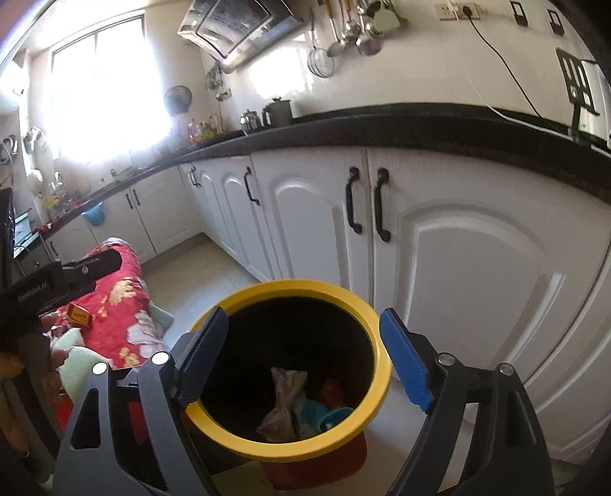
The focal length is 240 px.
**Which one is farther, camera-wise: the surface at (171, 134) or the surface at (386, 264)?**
The surface at (171, 134)

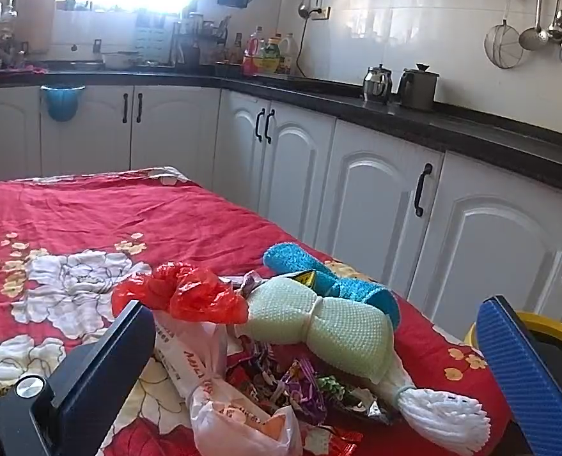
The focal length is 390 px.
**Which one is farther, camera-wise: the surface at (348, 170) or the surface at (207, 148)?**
The surface at (207, 148)

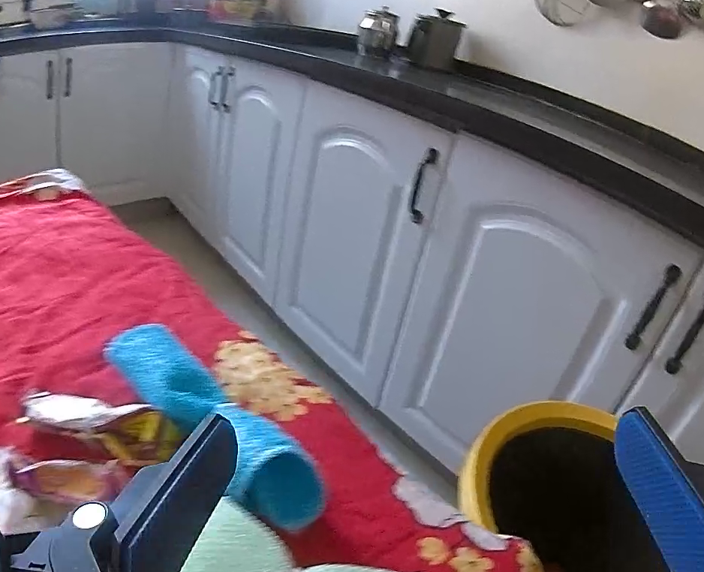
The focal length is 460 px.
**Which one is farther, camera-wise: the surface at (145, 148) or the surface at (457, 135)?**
The surface at (145, 148)

